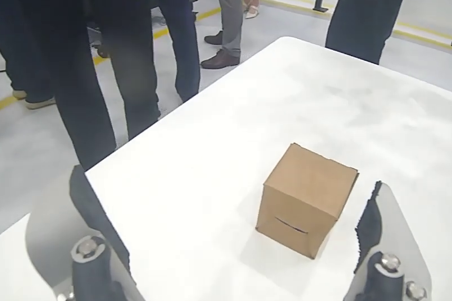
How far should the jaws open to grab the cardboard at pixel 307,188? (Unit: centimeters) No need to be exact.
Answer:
8 centimeters.
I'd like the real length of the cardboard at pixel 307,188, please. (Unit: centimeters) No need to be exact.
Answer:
11 centimeters.
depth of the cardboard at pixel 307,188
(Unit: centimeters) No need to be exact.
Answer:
27 centimeters.
